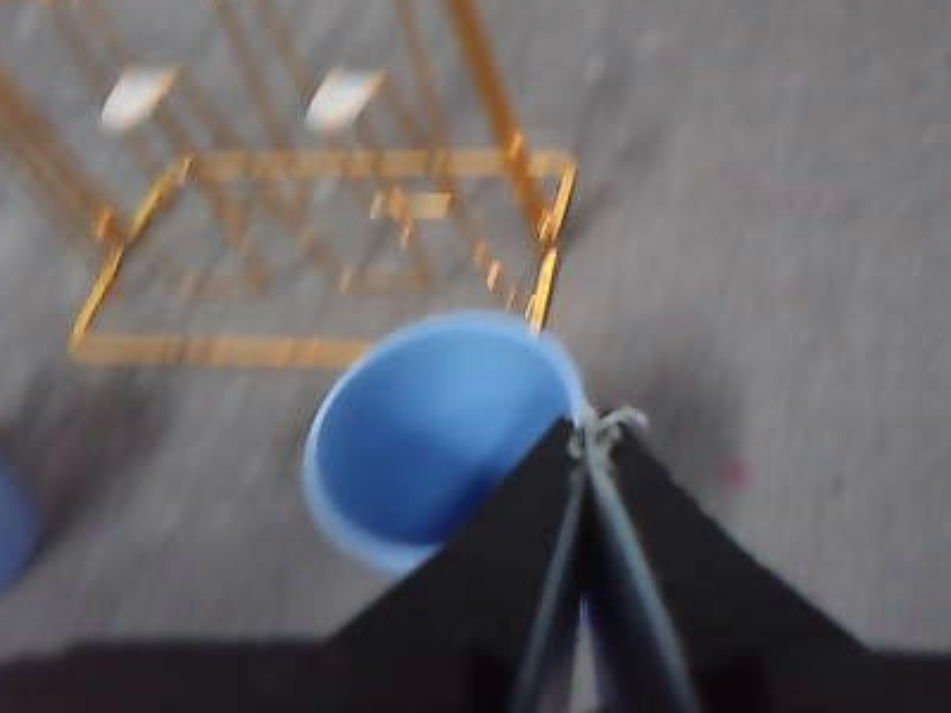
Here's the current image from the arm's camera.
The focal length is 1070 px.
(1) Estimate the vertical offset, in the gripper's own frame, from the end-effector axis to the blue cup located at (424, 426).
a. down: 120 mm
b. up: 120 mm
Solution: a. down: 120 mm
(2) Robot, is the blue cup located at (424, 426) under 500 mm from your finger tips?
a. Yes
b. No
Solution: a. Yes
